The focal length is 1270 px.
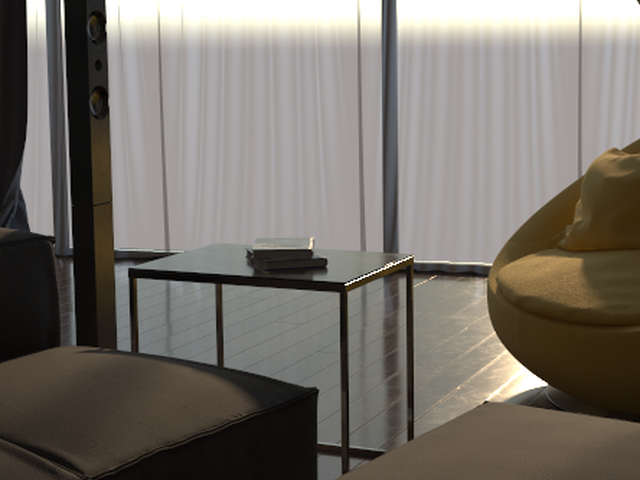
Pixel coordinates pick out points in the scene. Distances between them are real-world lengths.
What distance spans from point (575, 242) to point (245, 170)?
106 inches

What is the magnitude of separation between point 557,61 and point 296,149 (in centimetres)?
141

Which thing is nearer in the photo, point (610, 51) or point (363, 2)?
point (610, 51)

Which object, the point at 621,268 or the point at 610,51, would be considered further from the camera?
the point at 610,51

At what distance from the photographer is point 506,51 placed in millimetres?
6080

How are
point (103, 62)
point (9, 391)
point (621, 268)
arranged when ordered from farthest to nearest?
point (621, 268)
point (103, 62)
point (9, 391)

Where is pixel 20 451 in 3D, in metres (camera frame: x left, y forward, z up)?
(0.52, 2.22, -0.36)

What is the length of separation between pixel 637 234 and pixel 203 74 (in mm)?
3140

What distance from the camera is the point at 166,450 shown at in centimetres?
234

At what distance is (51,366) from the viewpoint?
8.88ft

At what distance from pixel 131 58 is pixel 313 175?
1168 millimetres

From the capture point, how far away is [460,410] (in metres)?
3.91

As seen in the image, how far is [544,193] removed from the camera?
6.05 meters

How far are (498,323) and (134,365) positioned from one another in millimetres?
1629

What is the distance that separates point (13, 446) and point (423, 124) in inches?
168

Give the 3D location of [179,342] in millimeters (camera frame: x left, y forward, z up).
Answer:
(538, 4904, -391)

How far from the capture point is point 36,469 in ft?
7.14

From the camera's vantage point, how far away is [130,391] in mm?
2545

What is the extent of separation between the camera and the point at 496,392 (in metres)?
4.10

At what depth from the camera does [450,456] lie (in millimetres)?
2140

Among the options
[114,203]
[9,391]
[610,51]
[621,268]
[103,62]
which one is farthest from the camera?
[114,203]

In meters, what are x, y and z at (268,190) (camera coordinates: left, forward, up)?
(0.26, 6.59, 0.26)
